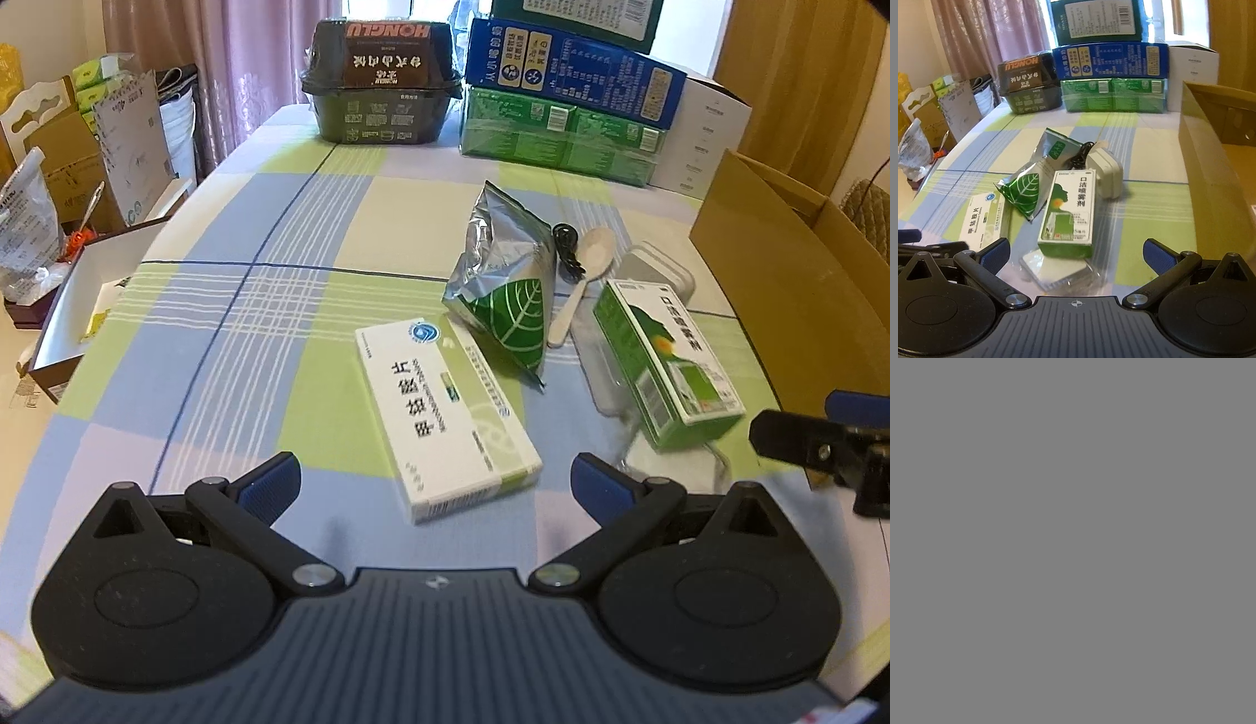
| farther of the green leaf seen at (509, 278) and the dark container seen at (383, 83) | The dark container |
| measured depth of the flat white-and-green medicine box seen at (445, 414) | 219mm |
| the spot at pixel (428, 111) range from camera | 458mm |
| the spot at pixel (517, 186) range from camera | 449mm |
